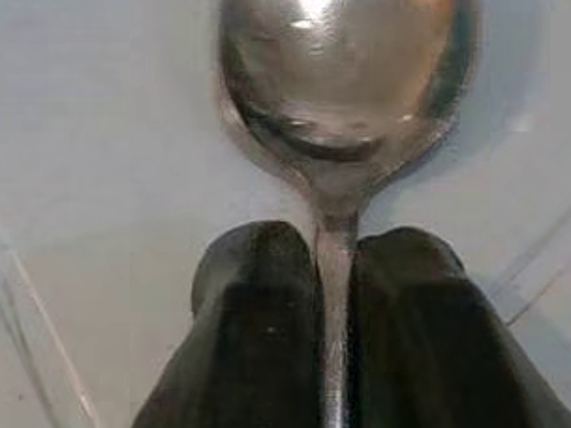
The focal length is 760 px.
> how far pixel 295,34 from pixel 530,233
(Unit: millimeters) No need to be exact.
47
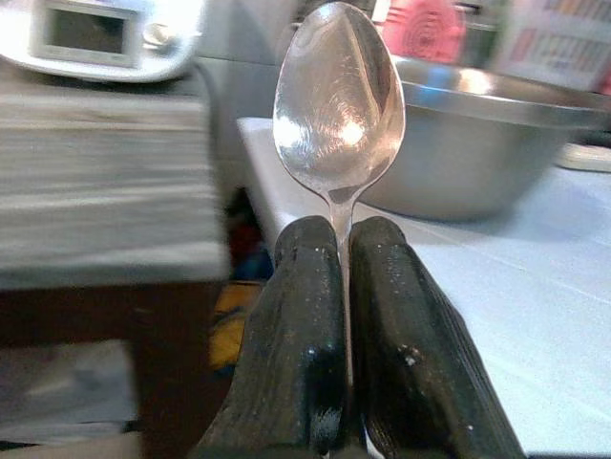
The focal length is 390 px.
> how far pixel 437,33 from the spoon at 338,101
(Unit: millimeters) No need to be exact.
456
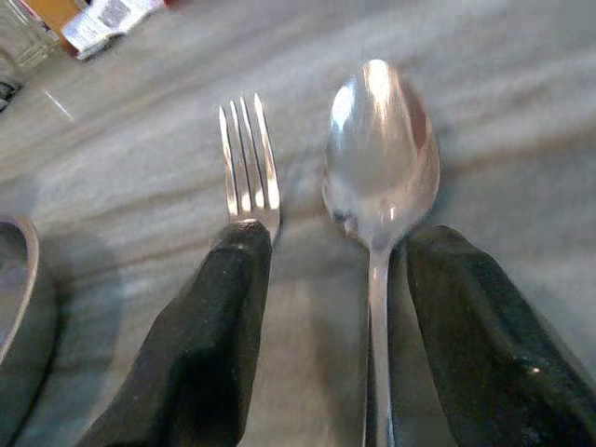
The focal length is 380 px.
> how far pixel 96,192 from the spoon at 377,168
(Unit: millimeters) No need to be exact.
169
